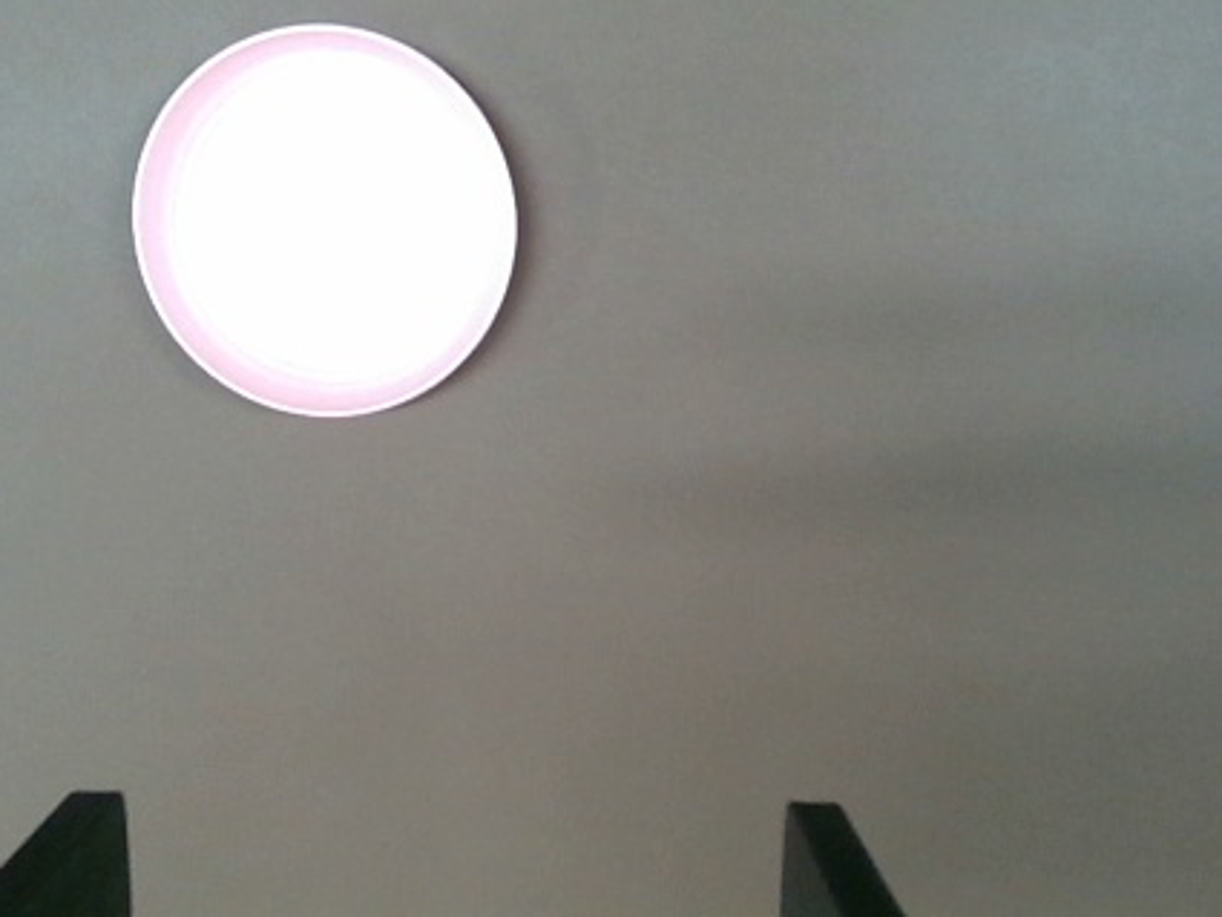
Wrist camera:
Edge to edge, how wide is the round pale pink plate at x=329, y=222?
197 mm
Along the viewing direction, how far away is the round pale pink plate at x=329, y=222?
587 mm
